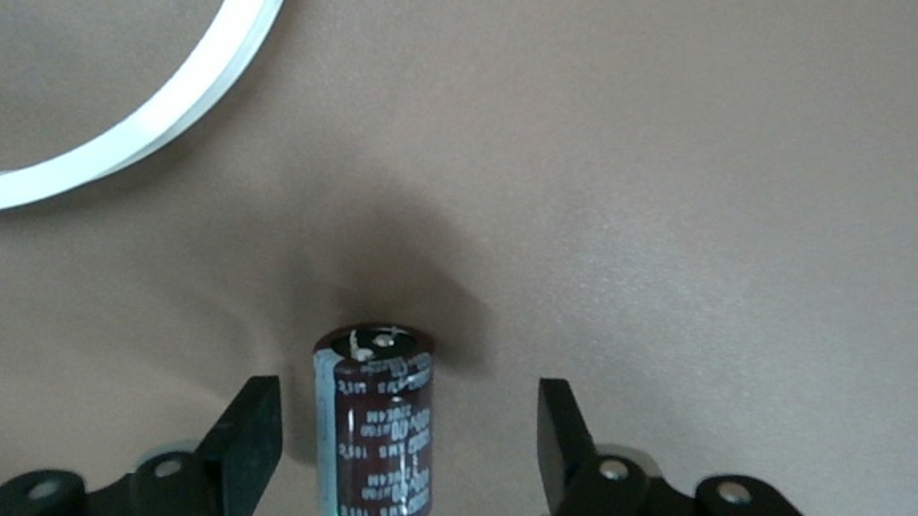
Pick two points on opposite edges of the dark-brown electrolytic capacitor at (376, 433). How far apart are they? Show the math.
Real size ≈ 2.9 cm
Edges: (316, 433), (432, 433)
Apparent size = 432 − 316 = 116 px
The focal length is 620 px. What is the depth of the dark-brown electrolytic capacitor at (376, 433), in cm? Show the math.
Depth = focal length × real size ÷ apparent size = 620 × 2.9 ÷ 116 = 15.5 cm
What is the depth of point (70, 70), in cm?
15.0
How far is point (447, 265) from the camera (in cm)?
17.0
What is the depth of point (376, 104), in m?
0.160
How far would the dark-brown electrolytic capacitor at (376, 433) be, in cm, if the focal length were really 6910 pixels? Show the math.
Depth = focal length × real size ÷ apparent size = 6910 × 2.9 ÷ 116 = 172.8 cm
